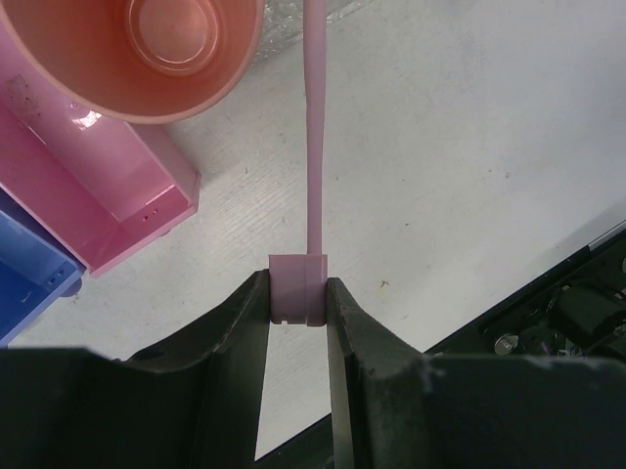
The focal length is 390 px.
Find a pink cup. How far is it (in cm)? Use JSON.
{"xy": [140, 61], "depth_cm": 23.8}
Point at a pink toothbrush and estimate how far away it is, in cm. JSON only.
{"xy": [298, 276], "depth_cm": 13.7}
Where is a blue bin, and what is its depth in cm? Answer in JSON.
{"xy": [40, 273], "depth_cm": 28.4}
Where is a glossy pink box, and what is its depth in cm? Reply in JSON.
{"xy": [108, 183], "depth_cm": 27.1}
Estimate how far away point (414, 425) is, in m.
0.033
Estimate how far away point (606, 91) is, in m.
0.331
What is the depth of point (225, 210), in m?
0.302
